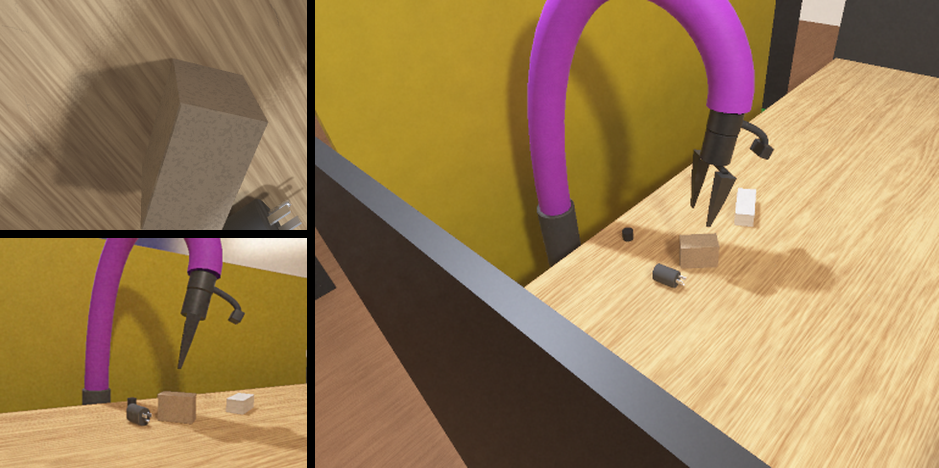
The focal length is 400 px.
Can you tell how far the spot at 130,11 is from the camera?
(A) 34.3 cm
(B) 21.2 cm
B
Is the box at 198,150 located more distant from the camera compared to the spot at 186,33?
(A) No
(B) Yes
A
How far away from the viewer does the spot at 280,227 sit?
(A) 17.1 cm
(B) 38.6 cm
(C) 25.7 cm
C
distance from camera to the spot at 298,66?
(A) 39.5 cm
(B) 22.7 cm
B
